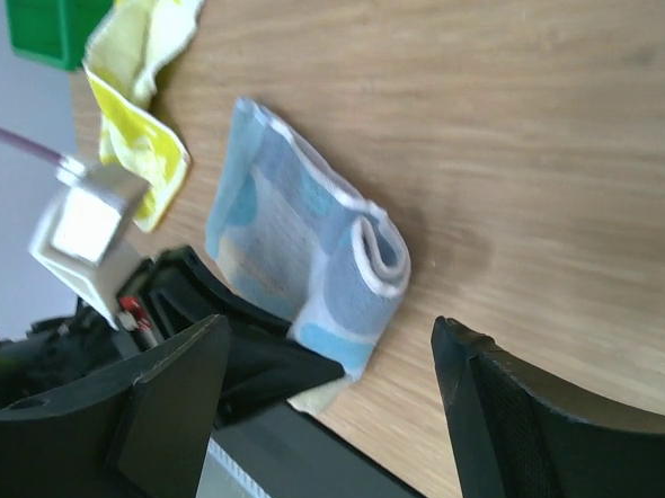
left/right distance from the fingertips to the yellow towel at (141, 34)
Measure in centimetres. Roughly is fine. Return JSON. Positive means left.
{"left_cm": 19}

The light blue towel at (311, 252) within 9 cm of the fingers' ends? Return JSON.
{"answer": false}

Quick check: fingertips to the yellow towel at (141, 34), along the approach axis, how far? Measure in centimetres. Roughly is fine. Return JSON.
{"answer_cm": 36}

